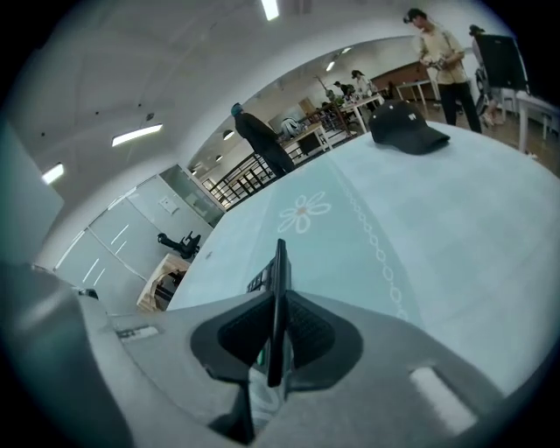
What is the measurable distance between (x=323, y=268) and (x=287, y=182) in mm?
444

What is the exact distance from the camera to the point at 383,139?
30.0cm

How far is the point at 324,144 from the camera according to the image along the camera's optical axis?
301.9 centimetres

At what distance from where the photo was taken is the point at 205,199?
375.5 cm

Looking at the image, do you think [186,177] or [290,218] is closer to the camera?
[290,218]

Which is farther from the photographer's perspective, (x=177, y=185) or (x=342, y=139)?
(x=177, y=185)

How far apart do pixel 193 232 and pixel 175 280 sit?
136.4cm

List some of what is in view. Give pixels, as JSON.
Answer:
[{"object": "calculator", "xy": [276, 271]}]

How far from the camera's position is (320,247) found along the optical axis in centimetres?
21.5

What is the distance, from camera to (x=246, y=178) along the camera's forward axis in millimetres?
3097

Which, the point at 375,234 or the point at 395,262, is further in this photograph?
the point at 375,234

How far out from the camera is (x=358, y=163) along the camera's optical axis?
0.33 meters

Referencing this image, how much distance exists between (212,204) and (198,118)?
8.315ft

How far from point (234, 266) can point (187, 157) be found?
443.1cm

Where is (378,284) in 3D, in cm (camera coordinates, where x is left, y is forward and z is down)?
(-11.2, 12.4, 6.9)

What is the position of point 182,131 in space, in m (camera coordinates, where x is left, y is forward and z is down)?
(2.754, 2.685, -2.612)

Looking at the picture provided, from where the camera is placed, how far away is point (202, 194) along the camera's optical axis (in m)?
3.69

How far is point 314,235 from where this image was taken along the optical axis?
242mm
